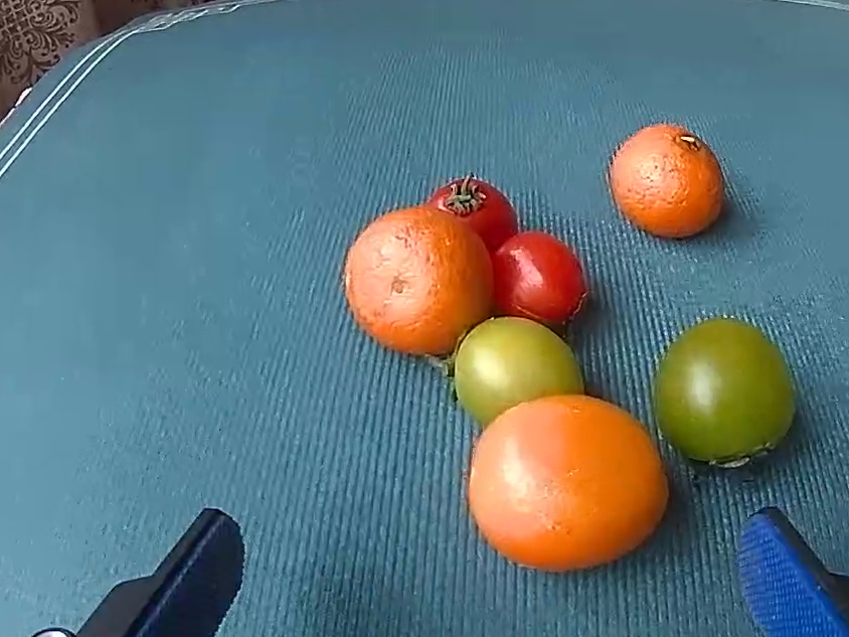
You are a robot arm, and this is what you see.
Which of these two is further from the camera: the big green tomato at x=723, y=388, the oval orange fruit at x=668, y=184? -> The oval orange fruit
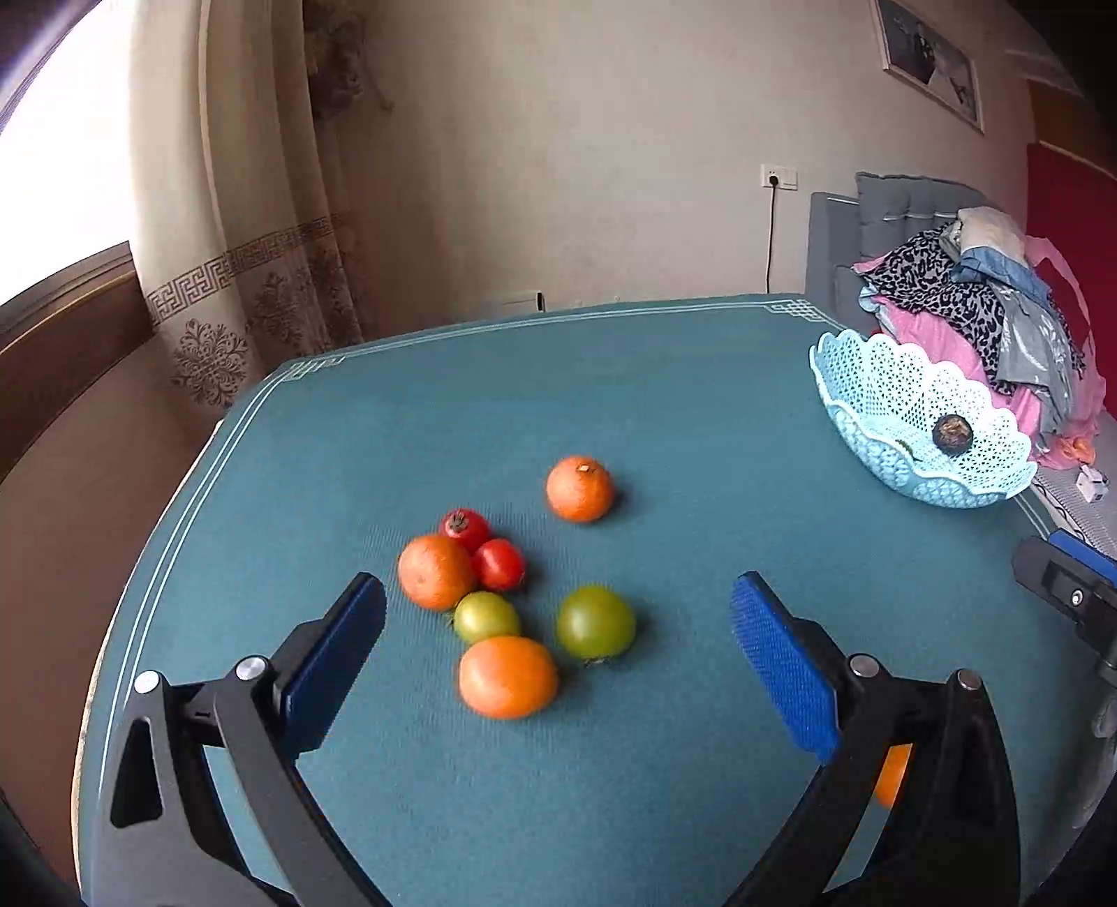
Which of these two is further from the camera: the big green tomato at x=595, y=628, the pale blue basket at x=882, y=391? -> The pale blue basket
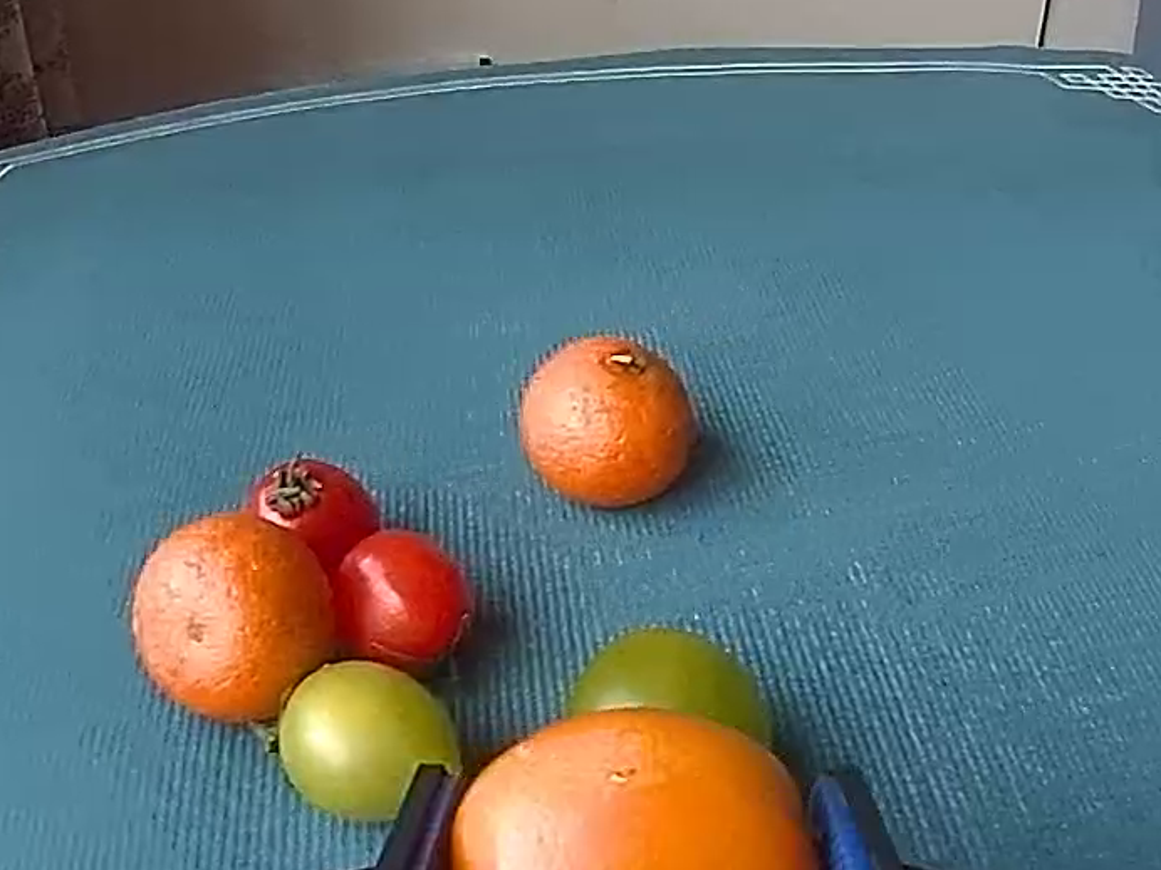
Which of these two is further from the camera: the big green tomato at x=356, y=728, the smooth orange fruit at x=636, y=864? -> The big green tomato
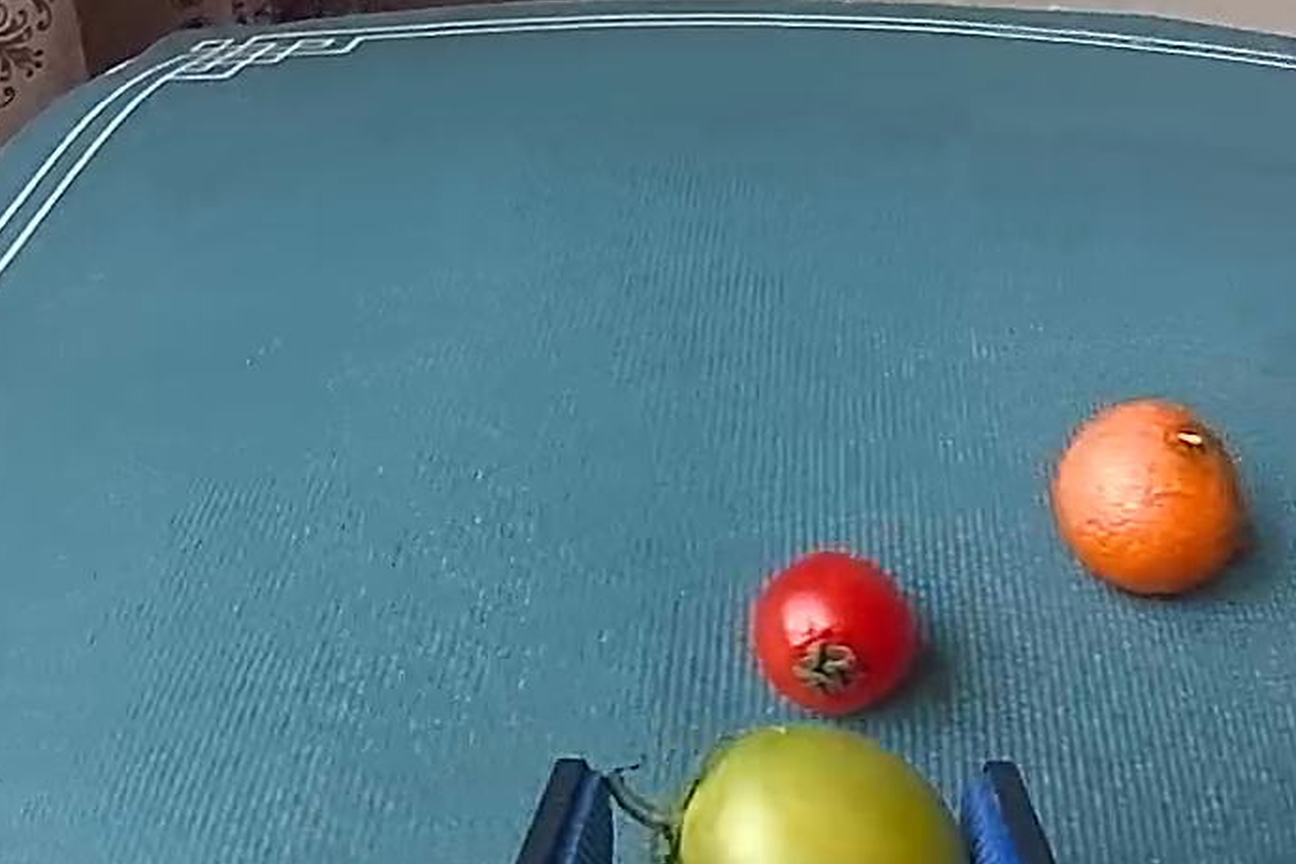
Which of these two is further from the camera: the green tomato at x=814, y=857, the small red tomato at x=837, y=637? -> The small red tomato
